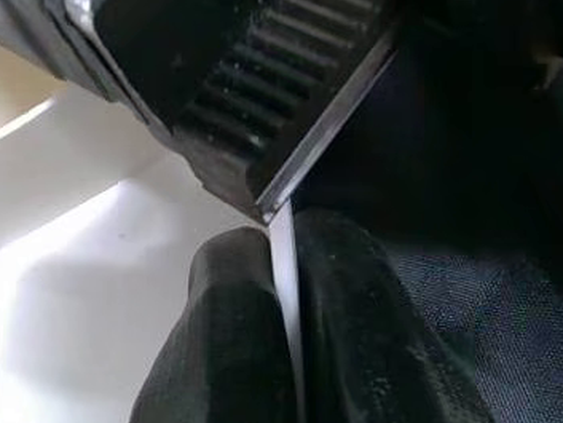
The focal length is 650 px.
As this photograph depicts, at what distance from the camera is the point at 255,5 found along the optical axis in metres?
0.073

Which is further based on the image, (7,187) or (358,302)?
(7,187)

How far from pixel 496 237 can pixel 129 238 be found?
7.1 centimetres

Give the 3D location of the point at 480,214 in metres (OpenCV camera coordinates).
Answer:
(0.037, 0.001, 0.125)

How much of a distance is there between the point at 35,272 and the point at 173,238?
3.0cm

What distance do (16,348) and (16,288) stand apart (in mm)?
12

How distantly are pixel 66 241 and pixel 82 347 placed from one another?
0.074ft

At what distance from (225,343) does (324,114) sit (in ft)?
0.089

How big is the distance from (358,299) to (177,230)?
65 millimetres

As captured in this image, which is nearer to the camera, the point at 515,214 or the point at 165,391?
the point at 165,391

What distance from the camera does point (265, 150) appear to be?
67mm

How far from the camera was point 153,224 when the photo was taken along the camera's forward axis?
0.130m

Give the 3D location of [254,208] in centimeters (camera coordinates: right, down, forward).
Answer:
(-0.3, 0.0, 7.3)

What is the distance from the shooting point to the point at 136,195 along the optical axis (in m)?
0.133

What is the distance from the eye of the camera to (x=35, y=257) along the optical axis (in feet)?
0.426

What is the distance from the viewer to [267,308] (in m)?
0.071

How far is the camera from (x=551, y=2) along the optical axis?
71 millimetres

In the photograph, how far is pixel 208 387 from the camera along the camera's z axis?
60 millimetres

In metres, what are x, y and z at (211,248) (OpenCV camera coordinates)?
(-0.009, 0.005, 0.085)

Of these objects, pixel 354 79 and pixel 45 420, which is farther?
pixel 45 420

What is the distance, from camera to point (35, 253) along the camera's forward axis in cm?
13.0
